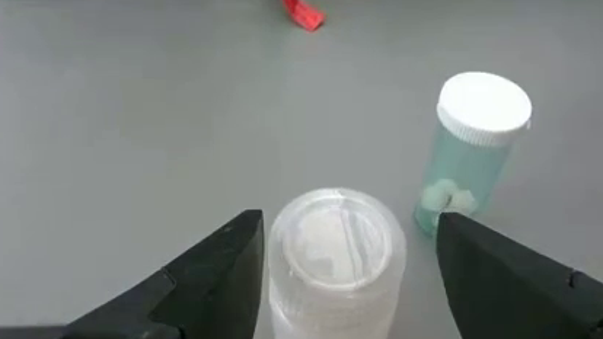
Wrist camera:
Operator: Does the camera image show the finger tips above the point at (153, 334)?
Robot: Yes.
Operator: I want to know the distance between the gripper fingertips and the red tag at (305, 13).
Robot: About 0.18 m straight-line.
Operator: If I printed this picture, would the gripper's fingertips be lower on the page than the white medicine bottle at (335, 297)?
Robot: No.
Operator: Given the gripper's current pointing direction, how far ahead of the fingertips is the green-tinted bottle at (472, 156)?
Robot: Still 0.03 m.
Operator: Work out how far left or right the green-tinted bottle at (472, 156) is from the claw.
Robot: That's 0.04 m to the right.
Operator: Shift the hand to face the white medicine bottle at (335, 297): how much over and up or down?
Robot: 0.00 m to the left and 0.01 m down.
